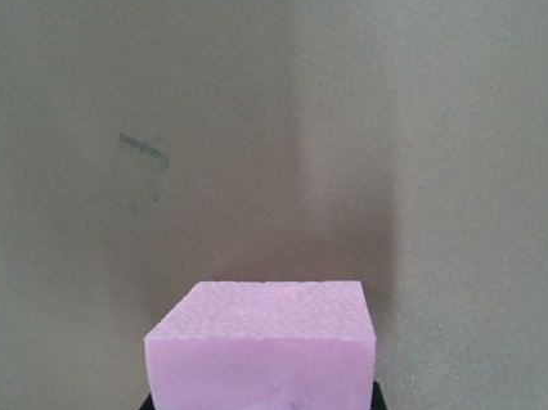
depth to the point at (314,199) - 17.8 centimeters
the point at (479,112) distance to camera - 17.0 centimeters
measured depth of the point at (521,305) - 17.3 centimeters
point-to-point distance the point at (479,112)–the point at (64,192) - 15.0 centimeters
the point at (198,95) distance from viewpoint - 17.9 centimeters
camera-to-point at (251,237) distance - 18.1 centimeters
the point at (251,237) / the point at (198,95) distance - 5.3 centimeters
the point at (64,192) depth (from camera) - 18.7 centimeters
